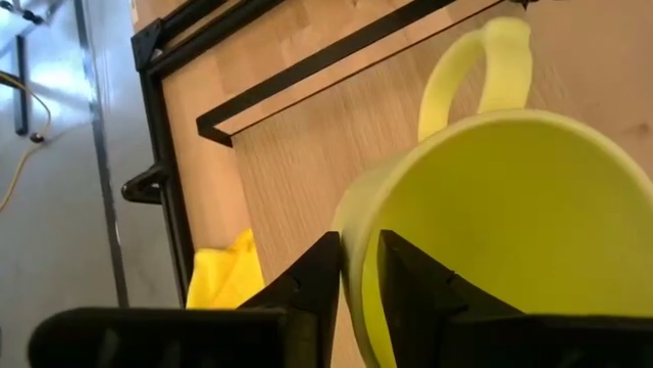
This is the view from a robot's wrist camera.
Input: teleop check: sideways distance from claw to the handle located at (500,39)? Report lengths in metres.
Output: right 0.043 metres
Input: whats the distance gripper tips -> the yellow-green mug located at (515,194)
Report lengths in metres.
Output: about 0.063 metres
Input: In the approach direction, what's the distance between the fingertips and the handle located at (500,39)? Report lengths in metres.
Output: about 0.016 metres
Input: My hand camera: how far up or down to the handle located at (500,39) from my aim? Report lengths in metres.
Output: up 0.064 metres
